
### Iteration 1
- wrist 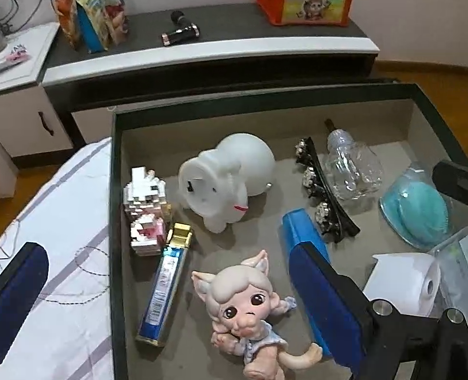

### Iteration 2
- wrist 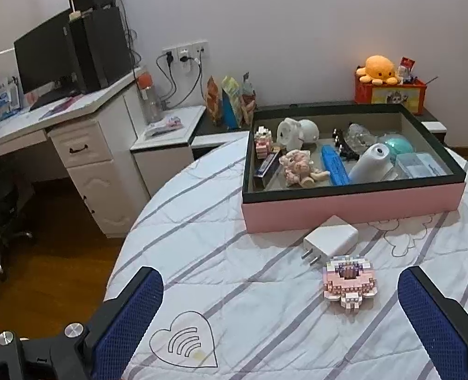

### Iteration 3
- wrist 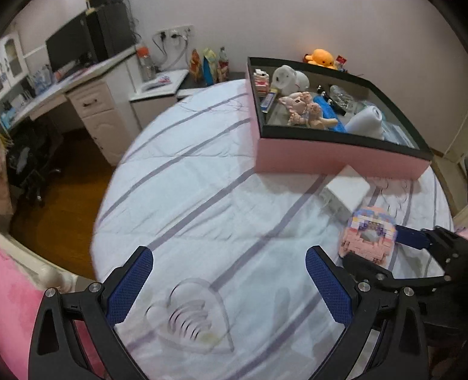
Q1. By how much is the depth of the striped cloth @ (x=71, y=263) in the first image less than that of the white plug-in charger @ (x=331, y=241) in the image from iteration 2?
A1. 9.3 centimeters

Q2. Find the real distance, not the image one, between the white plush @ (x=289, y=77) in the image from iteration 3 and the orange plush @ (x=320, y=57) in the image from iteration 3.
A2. 95.3 centimeters

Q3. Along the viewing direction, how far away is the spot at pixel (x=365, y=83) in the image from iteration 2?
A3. 112.1 centimeters

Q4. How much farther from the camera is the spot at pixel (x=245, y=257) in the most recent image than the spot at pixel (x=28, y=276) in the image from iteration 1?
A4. 6.0 centimeters

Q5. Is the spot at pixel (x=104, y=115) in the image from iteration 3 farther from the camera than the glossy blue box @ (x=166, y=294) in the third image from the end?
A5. yes

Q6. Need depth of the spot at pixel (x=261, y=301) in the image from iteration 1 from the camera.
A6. 15.6 centimeters

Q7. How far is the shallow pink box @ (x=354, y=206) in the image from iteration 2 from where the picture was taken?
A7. 30.3 centimeters

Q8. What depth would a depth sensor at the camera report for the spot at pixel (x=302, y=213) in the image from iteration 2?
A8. 31.6 centimeters

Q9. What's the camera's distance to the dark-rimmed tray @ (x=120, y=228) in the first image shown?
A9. 16.8 centimeters

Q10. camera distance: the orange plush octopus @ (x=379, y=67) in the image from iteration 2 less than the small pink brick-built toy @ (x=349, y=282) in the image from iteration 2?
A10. no

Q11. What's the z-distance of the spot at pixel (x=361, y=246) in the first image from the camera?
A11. 21.5 centimeters

